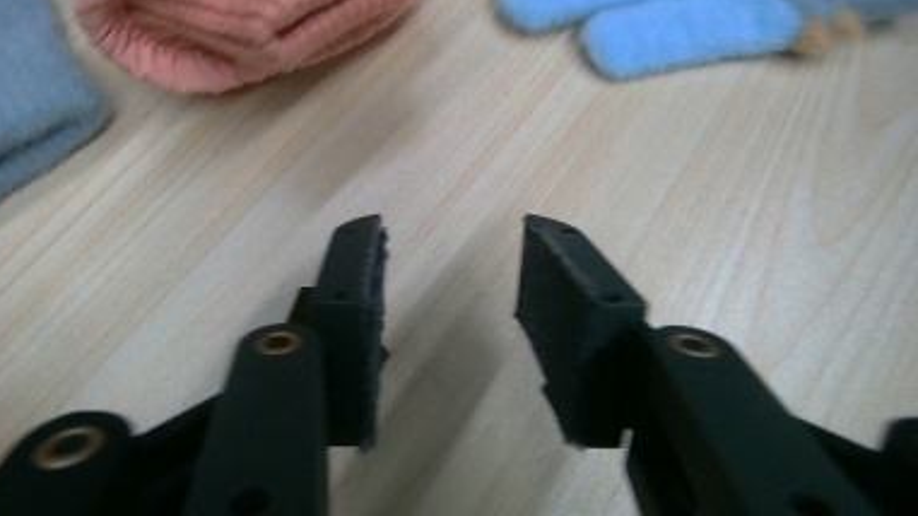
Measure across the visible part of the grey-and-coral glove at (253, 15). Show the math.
True size ≈ 7.6 cm
Edges: (78, 15), (401, 15)
Size in the image = 401 - 78 = 323 px
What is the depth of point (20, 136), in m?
0.123
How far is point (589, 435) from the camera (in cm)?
7.8
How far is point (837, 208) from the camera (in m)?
0.137
